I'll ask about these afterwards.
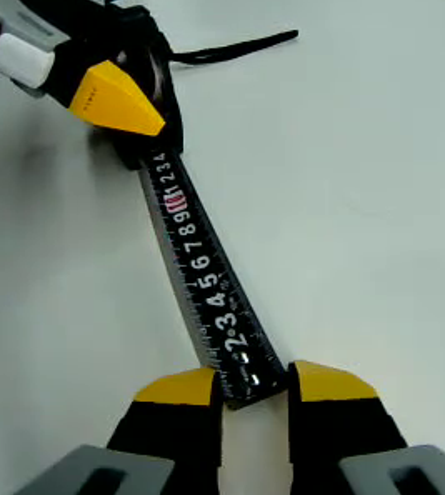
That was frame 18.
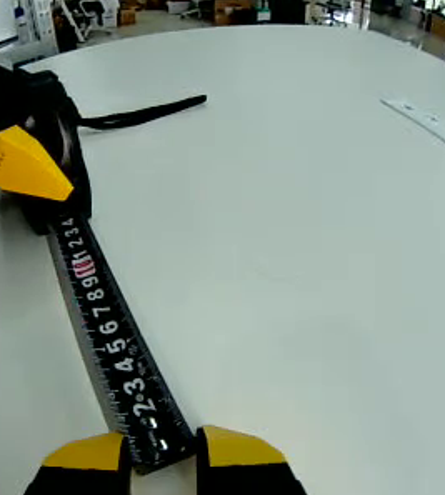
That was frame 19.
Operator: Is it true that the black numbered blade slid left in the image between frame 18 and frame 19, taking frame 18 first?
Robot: yes
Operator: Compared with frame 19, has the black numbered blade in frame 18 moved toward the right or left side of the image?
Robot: right
